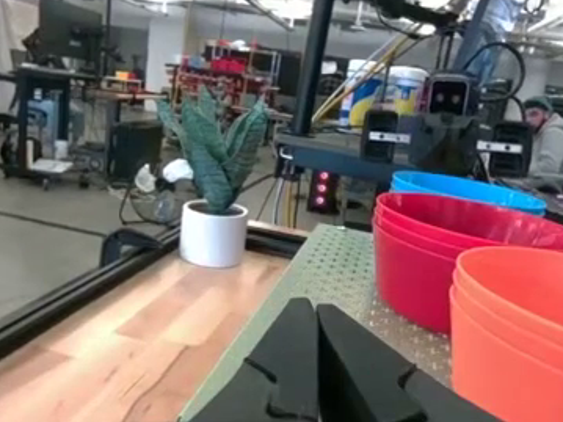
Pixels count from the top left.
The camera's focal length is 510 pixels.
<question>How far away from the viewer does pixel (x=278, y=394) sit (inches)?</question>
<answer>2.6 inches</answer>
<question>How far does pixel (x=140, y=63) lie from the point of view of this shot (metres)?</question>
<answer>4.252 metres</answer>
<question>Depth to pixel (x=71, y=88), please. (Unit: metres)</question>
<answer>3.746 metres</answer>
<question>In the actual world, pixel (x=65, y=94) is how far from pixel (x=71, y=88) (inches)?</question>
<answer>8.4 inches</answer>
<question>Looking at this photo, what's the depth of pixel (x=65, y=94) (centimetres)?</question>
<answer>355.5 centimetres</answer>
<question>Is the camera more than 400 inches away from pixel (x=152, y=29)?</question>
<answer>no</answer>
